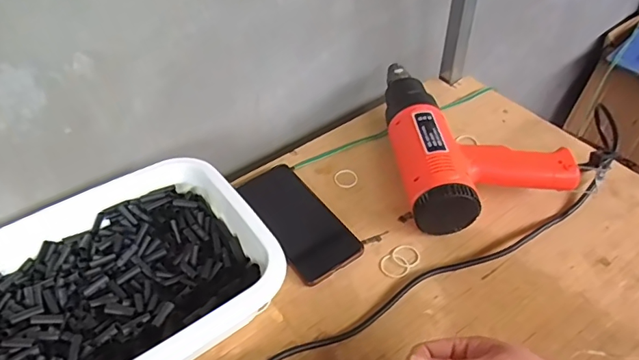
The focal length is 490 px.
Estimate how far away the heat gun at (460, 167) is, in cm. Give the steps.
Edges: (385, 91), (577, 186)
Physical span: about 27.1 cm
Span in the image = sqrt((577 - 385)^2 + (186 - 91)^2) = 214 px
Depth = focal length * physical span / span in the image = 490 * 27.1 / 214 = 62.1 cm
